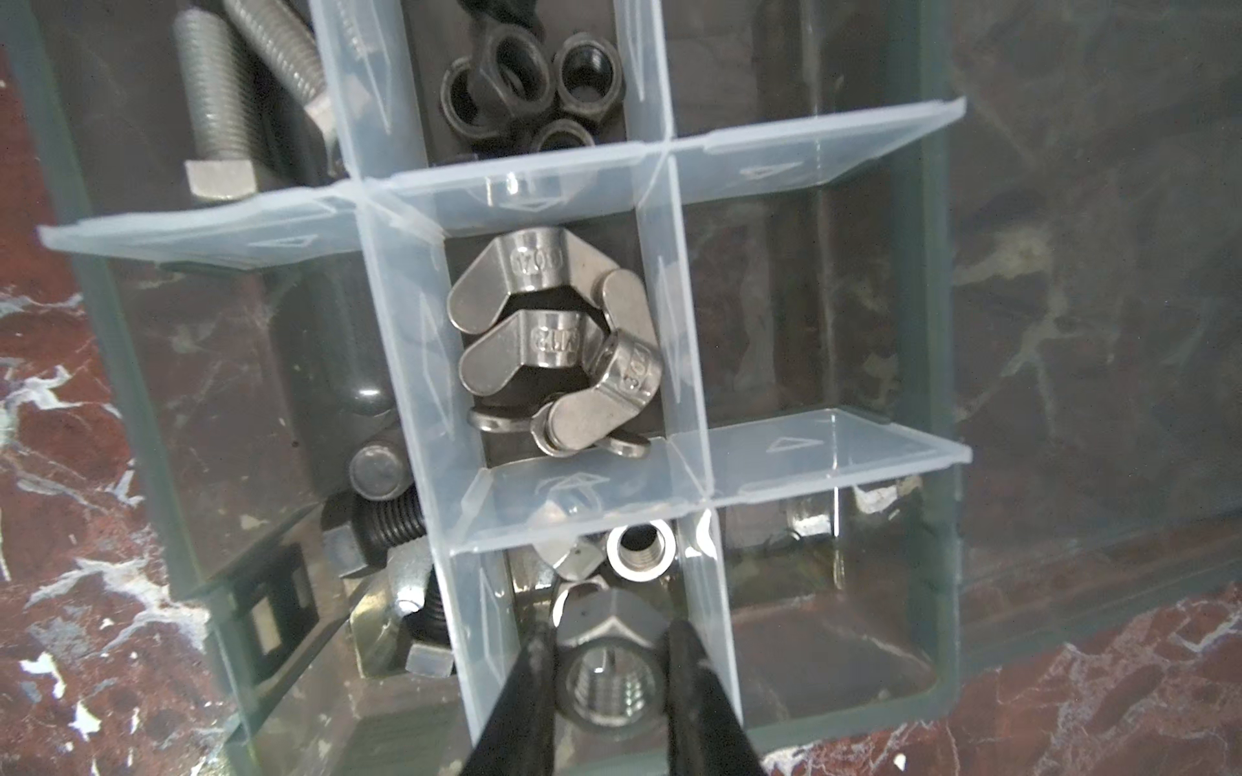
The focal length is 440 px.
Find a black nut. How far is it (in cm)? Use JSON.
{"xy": [511, 71], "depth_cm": 12.3}
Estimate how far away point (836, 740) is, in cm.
18.4
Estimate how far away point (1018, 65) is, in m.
0.148
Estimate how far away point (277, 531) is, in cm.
13.0
